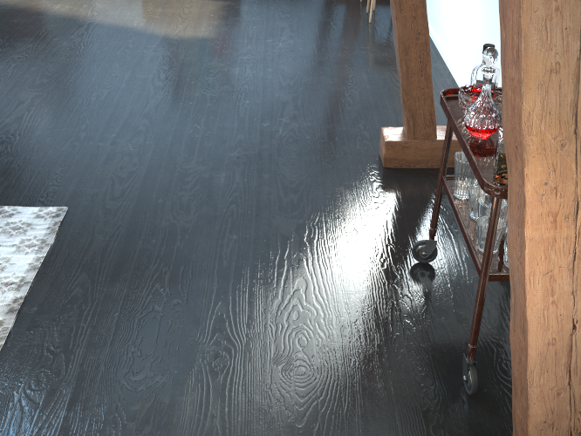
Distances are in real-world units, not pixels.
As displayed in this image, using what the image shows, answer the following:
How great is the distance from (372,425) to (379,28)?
13.5 ft

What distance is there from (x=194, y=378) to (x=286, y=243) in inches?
33.5

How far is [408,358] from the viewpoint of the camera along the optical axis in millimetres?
2578

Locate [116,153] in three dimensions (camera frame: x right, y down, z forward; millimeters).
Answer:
(-872, -328, 3938)

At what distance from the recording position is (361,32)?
226 inches

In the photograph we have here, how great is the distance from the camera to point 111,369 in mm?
2553

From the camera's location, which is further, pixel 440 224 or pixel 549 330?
pixel 440 224

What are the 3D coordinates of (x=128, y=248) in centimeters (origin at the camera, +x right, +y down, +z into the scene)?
(-65, 12, 317)

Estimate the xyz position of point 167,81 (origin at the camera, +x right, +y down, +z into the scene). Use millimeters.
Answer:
(-758, -847, 4821)

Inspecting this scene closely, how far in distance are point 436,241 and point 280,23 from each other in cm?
341

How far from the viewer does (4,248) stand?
3165 mm

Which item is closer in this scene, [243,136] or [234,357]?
[234,357]

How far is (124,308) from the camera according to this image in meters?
2.83

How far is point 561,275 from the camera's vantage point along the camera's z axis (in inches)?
62.4

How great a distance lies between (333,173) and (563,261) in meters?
2.23

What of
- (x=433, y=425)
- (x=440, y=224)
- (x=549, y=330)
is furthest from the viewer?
(x=440, y=224)

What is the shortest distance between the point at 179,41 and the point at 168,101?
3.75 feet

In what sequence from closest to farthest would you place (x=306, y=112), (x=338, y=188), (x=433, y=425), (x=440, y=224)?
(x=433, y=425) < (x=440, y=224) < (x=338, y=188) < (x=306, y=112)

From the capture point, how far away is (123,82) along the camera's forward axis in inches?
189

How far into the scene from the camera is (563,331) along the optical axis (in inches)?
65.4

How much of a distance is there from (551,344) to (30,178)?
274 centimetres

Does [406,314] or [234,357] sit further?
[406,314]

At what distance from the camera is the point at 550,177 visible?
1465 millimetres
